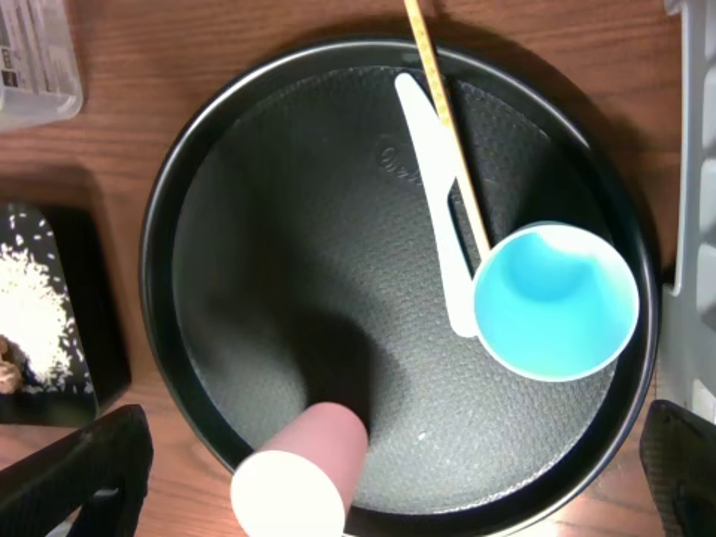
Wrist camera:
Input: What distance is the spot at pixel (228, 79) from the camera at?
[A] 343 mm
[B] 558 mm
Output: [A] 343 mm
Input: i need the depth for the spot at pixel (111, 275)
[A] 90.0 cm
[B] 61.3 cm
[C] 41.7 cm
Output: [C] 41.7 cm
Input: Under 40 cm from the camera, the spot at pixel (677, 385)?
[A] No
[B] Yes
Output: [B] Yes
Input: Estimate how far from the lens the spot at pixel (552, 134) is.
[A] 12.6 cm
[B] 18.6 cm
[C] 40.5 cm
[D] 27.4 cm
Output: [D] 27.4 cm
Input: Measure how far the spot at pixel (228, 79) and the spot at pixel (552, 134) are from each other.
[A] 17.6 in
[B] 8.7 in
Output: [B] 8.7 in
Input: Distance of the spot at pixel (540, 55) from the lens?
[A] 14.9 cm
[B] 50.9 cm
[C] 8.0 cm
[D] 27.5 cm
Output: [D] 27.5 cm
